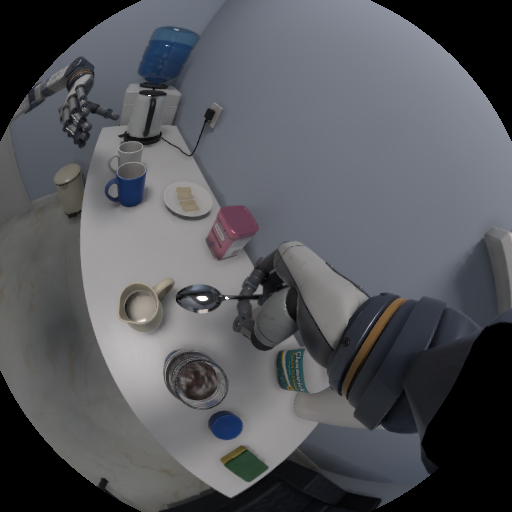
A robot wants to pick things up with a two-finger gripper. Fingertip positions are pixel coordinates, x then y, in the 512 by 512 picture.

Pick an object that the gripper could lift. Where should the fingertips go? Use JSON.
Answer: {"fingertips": [[208, 434], [239, 412]]}

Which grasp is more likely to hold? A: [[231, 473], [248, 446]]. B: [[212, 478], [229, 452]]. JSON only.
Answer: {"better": "A", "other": "finger_hits_object"}

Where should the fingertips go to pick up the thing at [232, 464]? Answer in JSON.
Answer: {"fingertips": [[228, 472], [257, 452]]}

